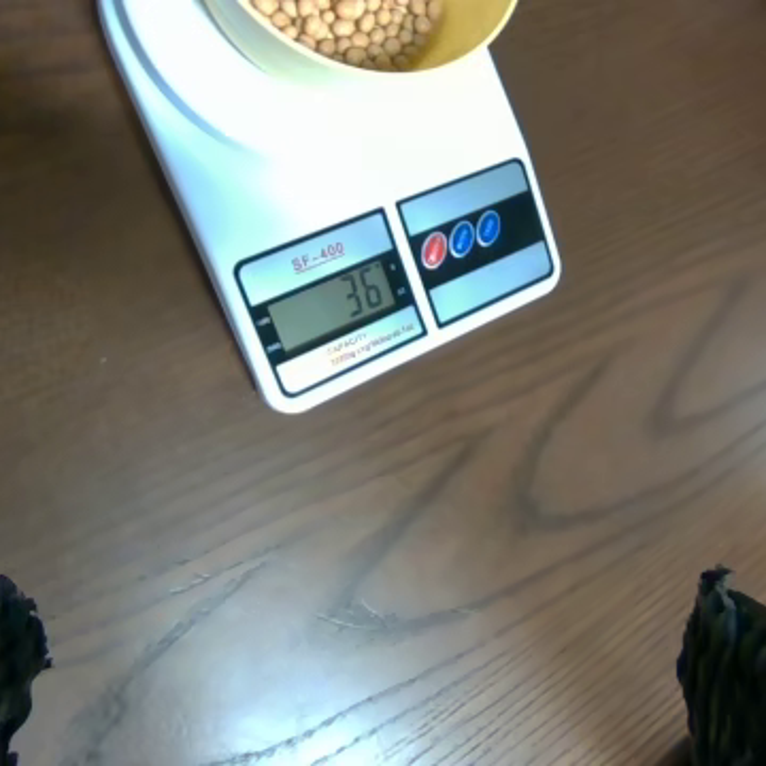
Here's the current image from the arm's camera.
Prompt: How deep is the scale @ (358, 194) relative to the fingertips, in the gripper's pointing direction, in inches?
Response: 8.2 inches

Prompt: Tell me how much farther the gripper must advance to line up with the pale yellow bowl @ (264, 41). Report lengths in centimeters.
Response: 16.6 centimeters

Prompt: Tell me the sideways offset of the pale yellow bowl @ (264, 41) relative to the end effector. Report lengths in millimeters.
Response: left: 32 millimeters

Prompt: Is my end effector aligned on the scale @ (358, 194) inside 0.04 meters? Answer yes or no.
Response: yes

